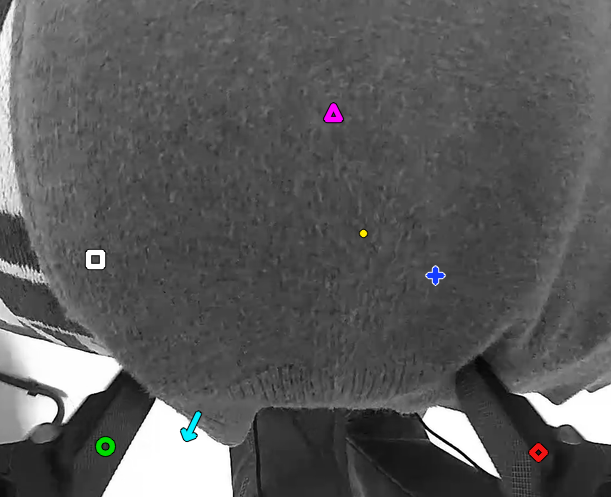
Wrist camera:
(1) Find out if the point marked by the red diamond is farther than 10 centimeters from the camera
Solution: no
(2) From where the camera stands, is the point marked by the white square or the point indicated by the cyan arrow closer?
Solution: The point marked by the white square.
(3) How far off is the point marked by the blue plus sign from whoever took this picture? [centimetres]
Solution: Maybe 7.1 centimeters.
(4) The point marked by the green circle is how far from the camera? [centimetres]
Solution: Looks like 7.2 centimeters.
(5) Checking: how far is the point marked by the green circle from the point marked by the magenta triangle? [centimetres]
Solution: Straight line: 9.0 centimeters.
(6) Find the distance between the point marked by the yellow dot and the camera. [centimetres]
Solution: Around 6.6 centimeters.
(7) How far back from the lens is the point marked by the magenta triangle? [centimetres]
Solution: 5.5 centimeters or so.
